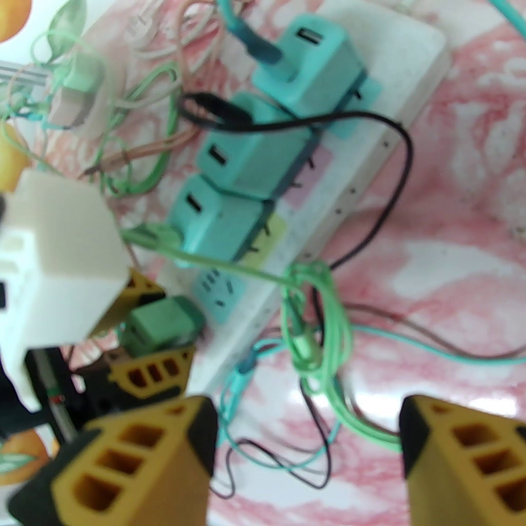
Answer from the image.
**Question:** Shove the white power strip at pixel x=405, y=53 away from the teal cube plug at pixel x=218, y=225: does it go right or left in this picture?
**Answer:** right

**Question:** Reading the photo as a north-up map, which of the white power strip or the teal cube plug would you reach first when walking in from its southern edge?
**Answer:** the teal cube plug

**Question:** Counting items across the picture from one side, which side, left or right, should you count from for the teal cube plug to be counted after the white power strip?
**Answer:** right

**Question:** Viewed upside down, would the white power strip look higher in the photo than the teal cube plug?
**Answer:** no

